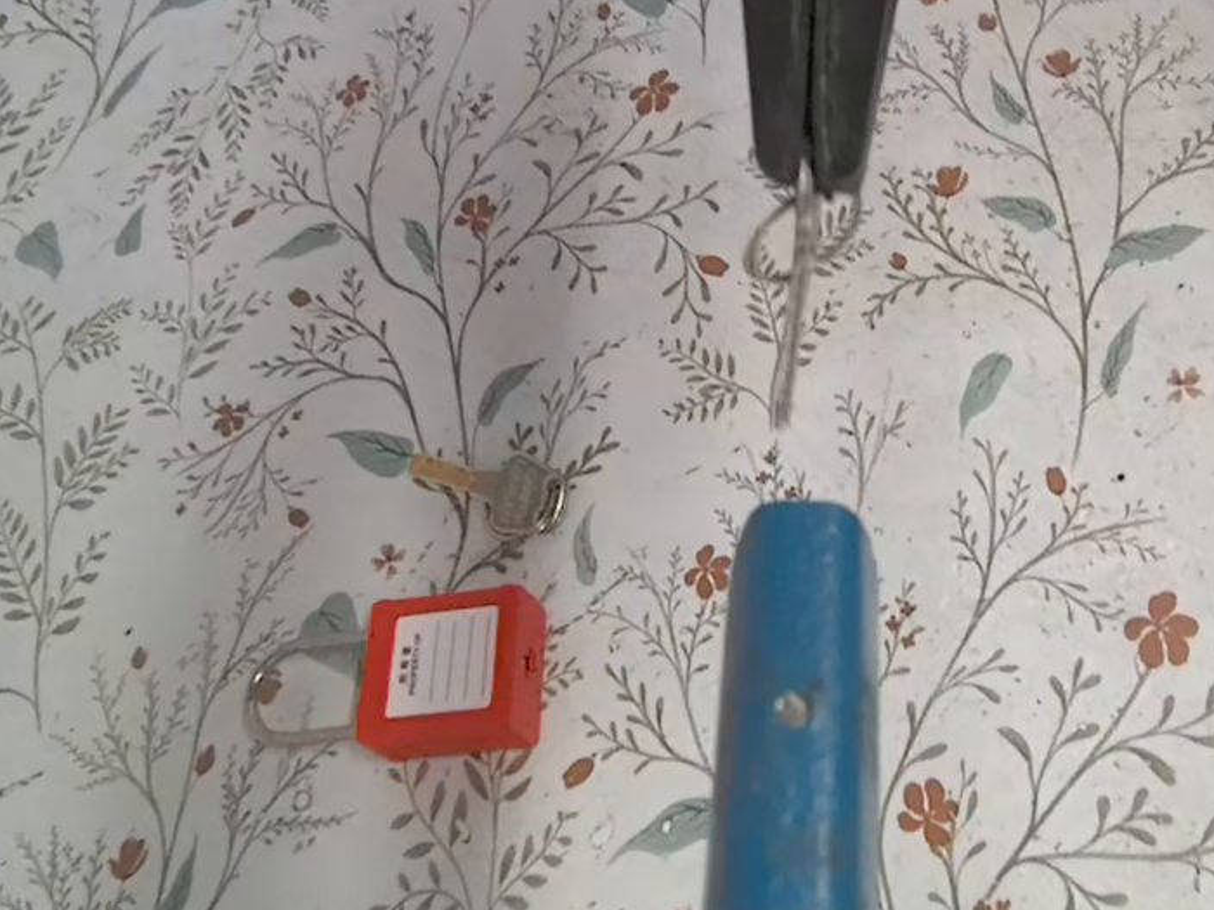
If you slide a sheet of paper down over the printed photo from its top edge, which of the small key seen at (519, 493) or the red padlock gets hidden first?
the small key

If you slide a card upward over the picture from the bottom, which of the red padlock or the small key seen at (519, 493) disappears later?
the small key

